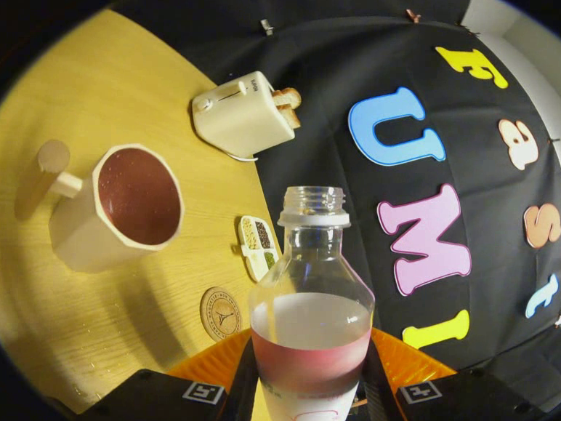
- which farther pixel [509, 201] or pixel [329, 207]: Pixel [509, 201]
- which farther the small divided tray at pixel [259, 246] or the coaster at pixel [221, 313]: The small divided tray
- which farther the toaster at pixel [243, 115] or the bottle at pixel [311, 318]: The toaster
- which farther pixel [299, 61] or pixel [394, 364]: Pixel [299, 61]
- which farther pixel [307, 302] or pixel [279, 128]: Pixel [279, 128]
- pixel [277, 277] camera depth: 10.1 centimeters
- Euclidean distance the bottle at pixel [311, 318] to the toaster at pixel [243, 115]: 40.5 centimeters
